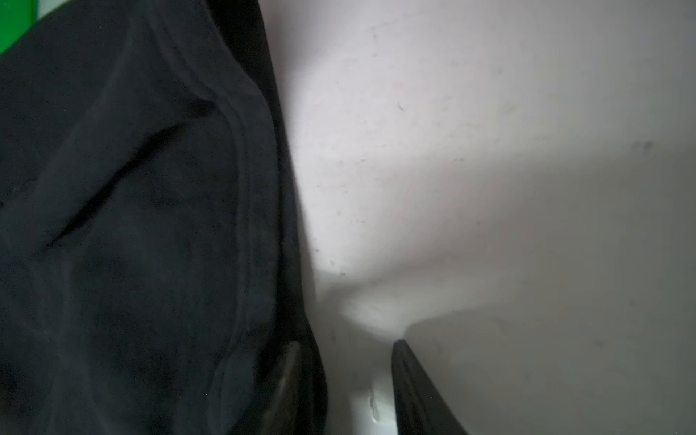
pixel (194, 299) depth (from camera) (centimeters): 12
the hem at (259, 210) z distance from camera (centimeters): 11
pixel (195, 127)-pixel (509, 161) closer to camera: pixel (509, 161)
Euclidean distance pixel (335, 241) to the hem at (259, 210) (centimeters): 4
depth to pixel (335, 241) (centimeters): 11
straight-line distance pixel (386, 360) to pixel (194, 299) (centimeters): 9
